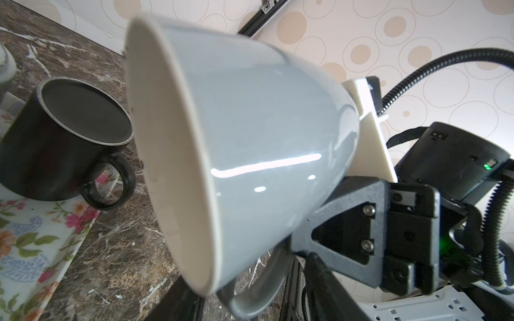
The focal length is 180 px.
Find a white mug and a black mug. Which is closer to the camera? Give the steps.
White mug: pixel (279, 115), depth ~ 5.0 cm
Black mug: pixel (68, 135), depth ~ 15.4 cm
Depths: 5.0 < 15.4
Closer: white mug
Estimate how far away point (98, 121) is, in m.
0.182
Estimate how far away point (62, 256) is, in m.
0.173
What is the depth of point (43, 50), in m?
0.290
